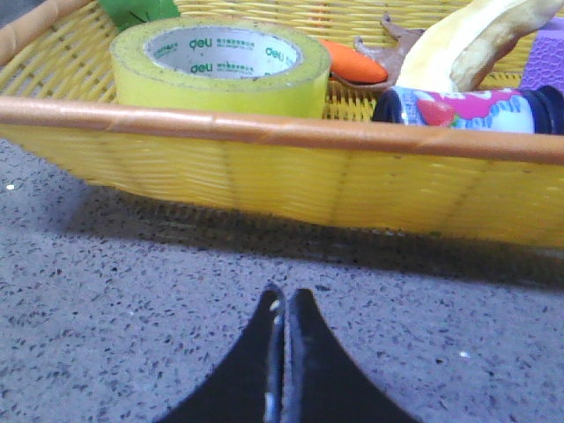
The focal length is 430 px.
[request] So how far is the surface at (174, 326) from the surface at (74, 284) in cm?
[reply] 4.5
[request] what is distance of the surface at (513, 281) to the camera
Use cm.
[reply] 18.6
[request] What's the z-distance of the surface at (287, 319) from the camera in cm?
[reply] 9.9
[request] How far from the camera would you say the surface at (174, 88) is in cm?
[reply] 18.4
